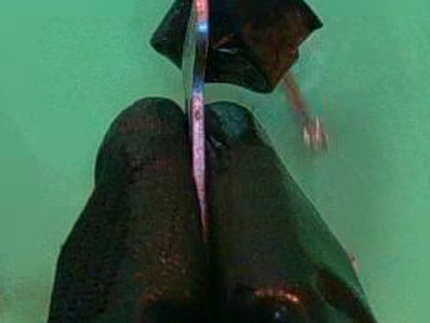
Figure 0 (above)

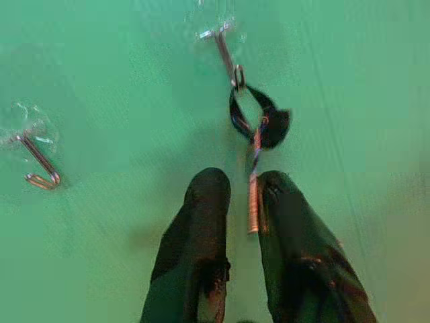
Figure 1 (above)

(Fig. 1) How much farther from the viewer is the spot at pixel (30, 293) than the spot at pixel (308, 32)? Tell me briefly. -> My estimate is 0.022m.
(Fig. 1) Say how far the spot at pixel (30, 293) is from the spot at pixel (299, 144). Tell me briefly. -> About 0.150m, straight-line.
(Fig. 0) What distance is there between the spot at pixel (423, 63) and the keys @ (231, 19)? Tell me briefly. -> My estimate is 0.060m.
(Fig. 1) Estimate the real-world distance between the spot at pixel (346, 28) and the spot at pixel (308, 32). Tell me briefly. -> Around 0.017m, point to point.
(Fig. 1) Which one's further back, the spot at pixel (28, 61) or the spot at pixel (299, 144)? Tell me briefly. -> That would be the spot at pixel (299, 144).
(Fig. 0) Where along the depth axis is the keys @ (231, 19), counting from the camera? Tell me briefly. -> 0.103m.
